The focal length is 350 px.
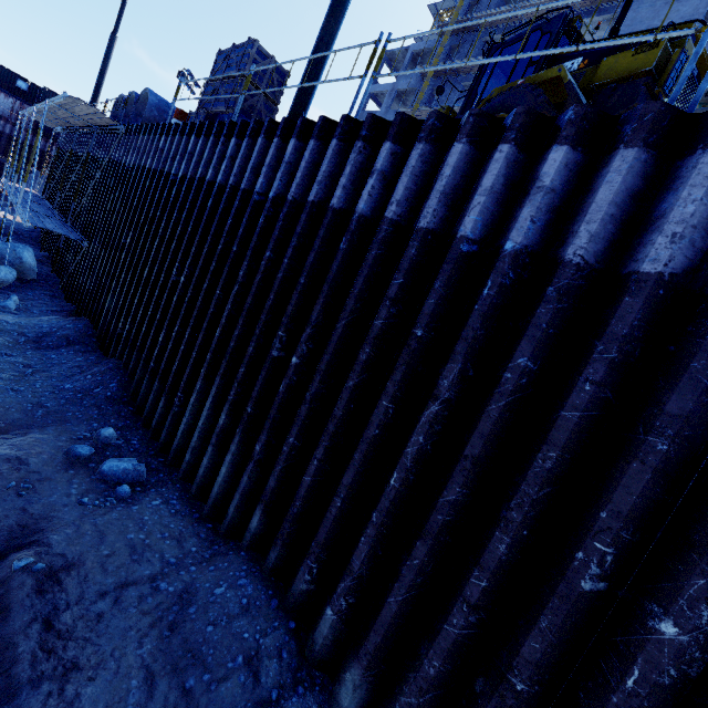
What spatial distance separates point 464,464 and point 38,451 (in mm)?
6373

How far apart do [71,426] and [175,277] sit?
343 centimetres

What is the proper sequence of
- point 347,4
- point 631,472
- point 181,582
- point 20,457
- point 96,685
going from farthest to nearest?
1. point 347,4
2. point 20,457
3. point 181,582
4. point 96,685
5. point 631,472

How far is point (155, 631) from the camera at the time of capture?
11.6ft

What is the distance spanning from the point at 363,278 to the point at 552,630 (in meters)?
3.50

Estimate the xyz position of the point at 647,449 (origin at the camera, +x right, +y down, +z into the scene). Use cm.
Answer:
(193, 63, 232)

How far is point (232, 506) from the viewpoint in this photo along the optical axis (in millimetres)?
4934

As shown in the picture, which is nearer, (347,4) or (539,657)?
(539,657)

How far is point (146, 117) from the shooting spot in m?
12.6

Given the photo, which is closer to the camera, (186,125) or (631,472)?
(631,472)

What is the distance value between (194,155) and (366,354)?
7.17m

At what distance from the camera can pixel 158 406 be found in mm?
6867

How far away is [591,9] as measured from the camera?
26047mm

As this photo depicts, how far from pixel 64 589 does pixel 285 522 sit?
225 cm

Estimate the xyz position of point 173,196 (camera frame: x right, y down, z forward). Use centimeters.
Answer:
(-417, -364, 816)

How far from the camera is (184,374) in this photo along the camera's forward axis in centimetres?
670

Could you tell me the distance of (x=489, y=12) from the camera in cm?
2972

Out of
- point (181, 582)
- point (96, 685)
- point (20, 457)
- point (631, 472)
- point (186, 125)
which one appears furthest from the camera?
point (186, 125)

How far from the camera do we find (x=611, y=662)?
2.32 metres

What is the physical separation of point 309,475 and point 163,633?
2.04 meters

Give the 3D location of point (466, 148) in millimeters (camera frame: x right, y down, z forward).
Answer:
(1137, -2078, 3584)

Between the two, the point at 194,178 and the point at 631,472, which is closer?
the point at 631,472

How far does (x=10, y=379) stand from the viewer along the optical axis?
7379mm
